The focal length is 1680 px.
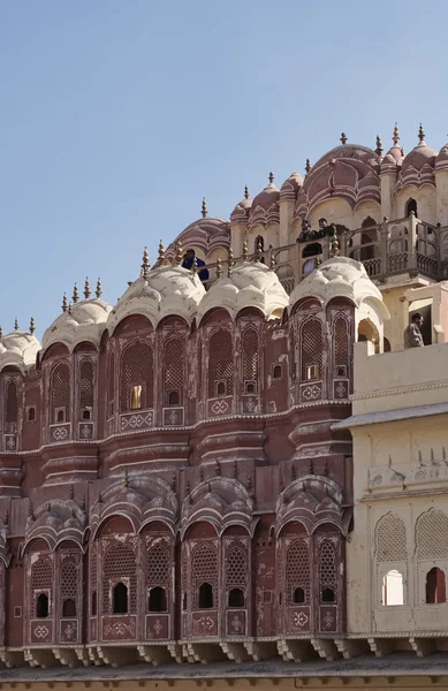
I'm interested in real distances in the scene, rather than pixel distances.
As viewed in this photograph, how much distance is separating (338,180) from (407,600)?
11256 mm

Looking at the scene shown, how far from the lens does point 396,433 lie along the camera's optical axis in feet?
88.8

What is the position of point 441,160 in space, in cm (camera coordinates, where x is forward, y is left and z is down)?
(3369, -436, -370)

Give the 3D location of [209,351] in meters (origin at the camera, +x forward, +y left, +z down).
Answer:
(30.50, 0.27, 0.11)

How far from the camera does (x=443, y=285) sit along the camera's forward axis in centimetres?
3006

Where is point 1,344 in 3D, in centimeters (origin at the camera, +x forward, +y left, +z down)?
(3459, 457, -1)

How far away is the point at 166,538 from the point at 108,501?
54.6 inches

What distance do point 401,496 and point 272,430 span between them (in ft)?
12.3

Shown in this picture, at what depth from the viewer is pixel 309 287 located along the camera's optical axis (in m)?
29.0

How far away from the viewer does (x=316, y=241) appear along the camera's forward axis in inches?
1316

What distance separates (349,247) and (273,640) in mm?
8814

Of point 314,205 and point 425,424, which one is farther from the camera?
point 314,205

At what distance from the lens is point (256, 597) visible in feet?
93.6

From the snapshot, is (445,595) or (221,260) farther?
(221,260)

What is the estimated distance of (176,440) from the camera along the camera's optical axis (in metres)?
30.8

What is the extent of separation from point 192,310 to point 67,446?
11.9 ft

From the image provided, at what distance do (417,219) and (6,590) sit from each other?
417 inches

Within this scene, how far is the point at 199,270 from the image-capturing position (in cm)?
3584

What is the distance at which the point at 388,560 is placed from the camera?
2678 centimetres

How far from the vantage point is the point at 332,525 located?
1078 inches
